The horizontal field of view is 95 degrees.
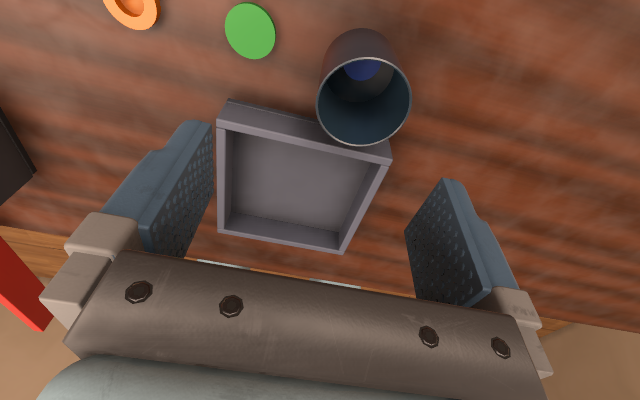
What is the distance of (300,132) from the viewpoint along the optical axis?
29.7 centimetres

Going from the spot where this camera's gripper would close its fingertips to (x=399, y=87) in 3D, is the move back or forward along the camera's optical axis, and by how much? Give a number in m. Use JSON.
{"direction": "forward", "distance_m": 0.125}

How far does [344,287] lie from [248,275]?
22 millimetres

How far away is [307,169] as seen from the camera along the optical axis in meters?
0.362

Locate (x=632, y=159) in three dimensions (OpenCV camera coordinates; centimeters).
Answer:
(35.8, -4.6, 33.9)

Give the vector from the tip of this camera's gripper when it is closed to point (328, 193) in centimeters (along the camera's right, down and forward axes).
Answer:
(1.0, -0.2, 25.8)

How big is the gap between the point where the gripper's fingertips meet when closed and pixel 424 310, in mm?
74

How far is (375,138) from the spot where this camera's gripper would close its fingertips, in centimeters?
14.0

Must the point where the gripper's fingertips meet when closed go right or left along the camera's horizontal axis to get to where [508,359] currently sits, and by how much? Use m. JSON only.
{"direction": "right", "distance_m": 0.041}

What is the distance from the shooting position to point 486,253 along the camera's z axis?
0.097 metres

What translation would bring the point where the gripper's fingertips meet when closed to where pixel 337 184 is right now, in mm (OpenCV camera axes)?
(22, -13, 246)

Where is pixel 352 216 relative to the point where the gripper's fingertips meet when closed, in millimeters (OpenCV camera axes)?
(41, 28, 250)

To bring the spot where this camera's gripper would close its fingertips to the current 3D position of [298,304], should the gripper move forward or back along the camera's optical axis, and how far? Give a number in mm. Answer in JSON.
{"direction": "back", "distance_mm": 68}

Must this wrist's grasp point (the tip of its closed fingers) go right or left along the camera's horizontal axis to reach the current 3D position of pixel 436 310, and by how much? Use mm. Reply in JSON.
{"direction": "right", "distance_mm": 27}

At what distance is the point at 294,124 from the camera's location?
30.4 cm

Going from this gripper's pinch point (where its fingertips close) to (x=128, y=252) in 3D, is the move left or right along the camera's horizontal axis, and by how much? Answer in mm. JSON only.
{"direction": "left", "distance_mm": 41}

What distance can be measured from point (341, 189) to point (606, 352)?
2.765m

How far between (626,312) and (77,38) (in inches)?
38.43

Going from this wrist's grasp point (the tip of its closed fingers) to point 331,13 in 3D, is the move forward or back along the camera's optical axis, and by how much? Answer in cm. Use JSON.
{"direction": "forward", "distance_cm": 12.0}

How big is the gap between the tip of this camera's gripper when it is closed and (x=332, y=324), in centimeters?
7.7
